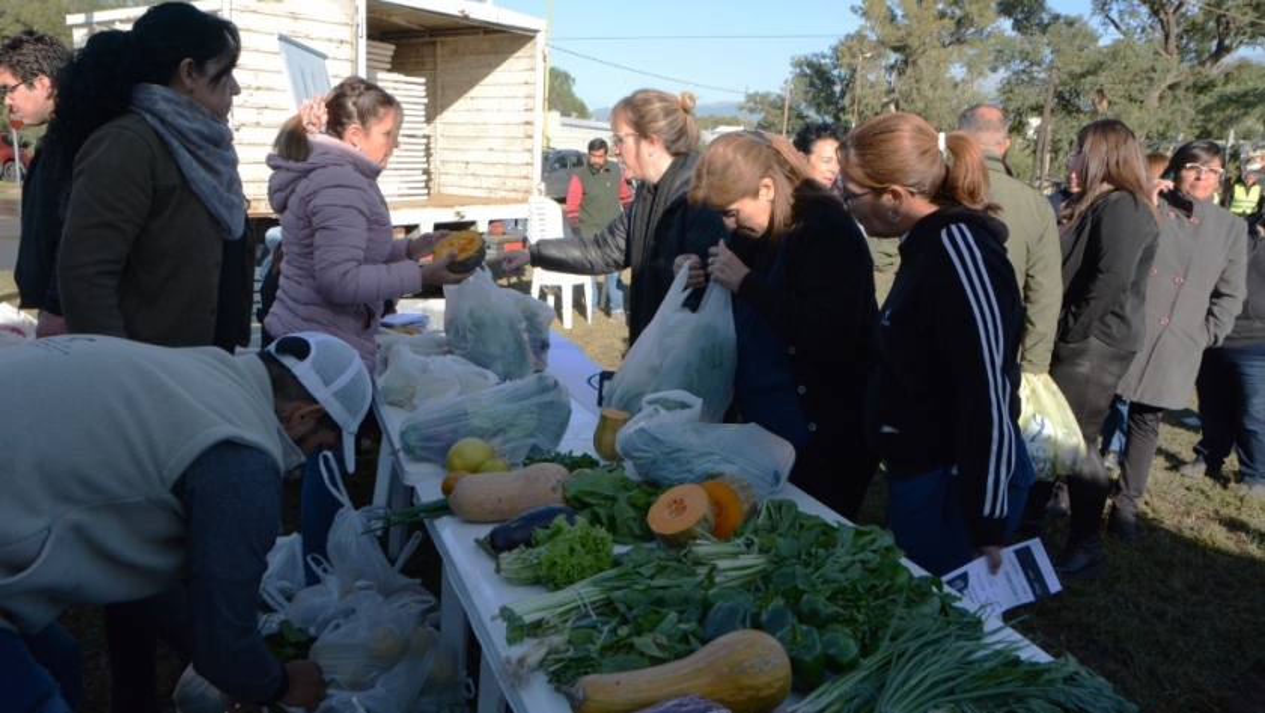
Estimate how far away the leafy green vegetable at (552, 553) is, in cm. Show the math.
Opposite edges: (501, 576), (609, 533)
True span ≈ 24.3 cm
Span in pixels = √((609 − 501)² + (576 − 533)²) = 116 px
Focal length ≈ 890 px
Depth = focal length × true span / span in pixels = 890 × 24.3 / 116 = 186.4 cm
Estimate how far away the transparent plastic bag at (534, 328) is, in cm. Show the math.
Opposite edges: (514, 289), (542, 371)
True span ≈ 35.2 cm
Span in pixels = √((542 − 514)² + (371 − 289)²) = 87 px
Depth = focal length × true span / span in pixels = 890 × 35.2 / 87 = 360.1 cm
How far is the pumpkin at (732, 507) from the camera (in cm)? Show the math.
Opposite edges: (714, 478), (729, 538)
True span ≈ 14.5 cm
Span in pixels = √((729 − 714)² + (538 − 478)²) = 62 px
Depth = focal length × true span / span in pixels = 890 × 14.5 / 62 = 208.1 cm
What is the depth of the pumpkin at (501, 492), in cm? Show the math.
Opposite edges: (447, 497), (567, 478)
True span ≈ 29.8 cm
Span in pixels = √((567 − 447)² + (497 − 478)²) = 121 px
Depth = focal length × true span / span in pixels = 890 × 29.8 / 121 = 219.2 cm
